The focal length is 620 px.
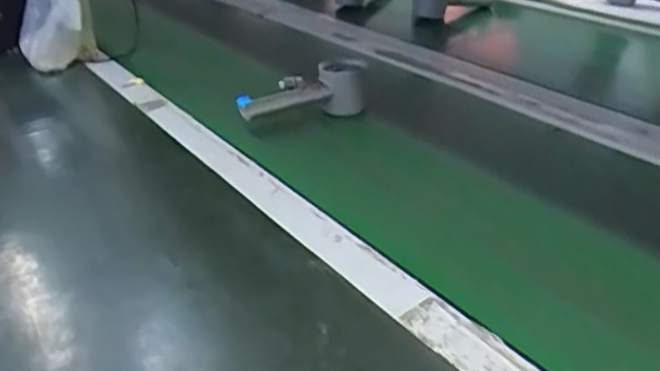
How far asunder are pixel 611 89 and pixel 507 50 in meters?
0.25

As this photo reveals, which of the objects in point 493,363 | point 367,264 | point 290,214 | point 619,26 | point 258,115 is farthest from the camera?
point 619,26

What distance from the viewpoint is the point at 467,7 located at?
1093 mm

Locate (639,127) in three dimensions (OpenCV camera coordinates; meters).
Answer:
(0.341, -0.063, 0.683)

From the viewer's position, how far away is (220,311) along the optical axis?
0.45 m

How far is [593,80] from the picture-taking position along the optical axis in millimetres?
1261

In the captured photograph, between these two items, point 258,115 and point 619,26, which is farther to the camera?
point 619,26

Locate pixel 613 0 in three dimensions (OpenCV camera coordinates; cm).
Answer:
(48.9, -31.9, 106.7)

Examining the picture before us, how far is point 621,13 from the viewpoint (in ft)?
3.63

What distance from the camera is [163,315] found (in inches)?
17.26

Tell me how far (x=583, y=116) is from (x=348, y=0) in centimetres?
57.7

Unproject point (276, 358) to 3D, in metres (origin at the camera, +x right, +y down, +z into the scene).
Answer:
(-0.036, 0.115, 0.412)

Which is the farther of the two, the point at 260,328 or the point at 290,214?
the point at 290,214

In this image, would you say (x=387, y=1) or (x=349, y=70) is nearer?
(x=349, y=70)

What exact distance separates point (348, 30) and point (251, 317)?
2.195 ft

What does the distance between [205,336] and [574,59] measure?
1.06 meters

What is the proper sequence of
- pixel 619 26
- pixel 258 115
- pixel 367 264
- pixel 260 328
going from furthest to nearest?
pixel 619 26 → pixel 258 115 → pixel 367 264 → pixel 260 328

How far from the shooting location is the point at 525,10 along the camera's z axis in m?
1.14

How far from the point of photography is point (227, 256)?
1.611 ft

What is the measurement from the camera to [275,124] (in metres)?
0.69

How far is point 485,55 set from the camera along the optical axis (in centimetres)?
116.8

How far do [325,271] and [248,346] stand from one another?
92mm

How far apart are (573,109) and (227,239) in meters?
0.44
